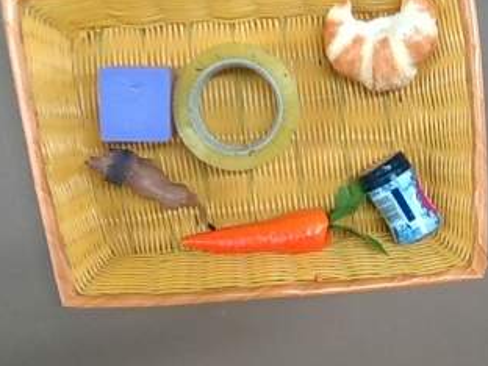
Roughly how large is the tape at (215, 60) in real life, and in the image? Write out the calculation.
Actual span ≈ 11.3 cm
Edge pixels: (236, 44), (236, 169)
Apparent span = 169 − 44 = 125 px
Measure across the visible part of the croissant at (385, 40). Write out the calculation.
Actual span ≈ 9.6 cm
Edge pixels: (328, 55), (437, 28)
Apparent span = √((437 − 328)² + (55 − 28)²) = 112 px
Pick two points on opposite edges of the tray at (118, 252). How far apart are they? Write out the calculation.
Actual span ≈ 39.4 cm
Edge pixels: (28, 150), (483, 110)
Apparent span = √((483 − 28)² + (150 − 110)²) = 457 px
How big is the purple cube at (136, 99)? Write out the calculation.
Actual span ≈ 6.1 cm
Edge pixels: (136, 68), (136, 141)
Apparent span = 141 − 68 = 73 px
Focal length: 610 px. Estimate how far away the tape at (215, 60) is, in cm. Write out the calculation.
Distance = focal length × actual span ÷ apparent span = 610 × 11.3 ÷ 125 = 55.1 cm
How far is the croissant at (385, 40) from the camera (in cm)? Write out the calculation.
Distance = focal length × actual span ÷ apparent span = 610 × 9.6 ÷ 112 = 52.3 cm
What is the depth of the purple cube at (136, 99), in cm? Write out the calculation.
Distance = focal length × actual span ÷ apparent span = 610 × 6.1 ÷ 73 = 51.0 cm
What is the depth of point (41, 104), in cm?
52.2
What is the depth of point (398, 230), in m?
0.566
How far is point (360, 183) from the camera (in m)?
0.576
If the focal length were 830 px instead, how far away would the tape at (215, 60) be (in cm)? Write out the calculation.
Distance = focal length × actual span ÷ apparent span = 830 × 11.3 ÷ 125 = 75.0 cm
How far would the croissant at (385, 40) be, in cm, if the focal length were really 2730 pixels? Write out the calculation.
Distance = focal length × actual span ÷ apparent span = 2730 × 9.6 ÷ 112 = 234.0 cm
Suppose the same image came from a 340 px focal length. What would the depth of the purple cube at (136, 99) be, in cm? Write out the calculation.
Distance = focal length × actual span ÷ apparent span = 340 × 6.1 ÷ 73 = 28.4 cm
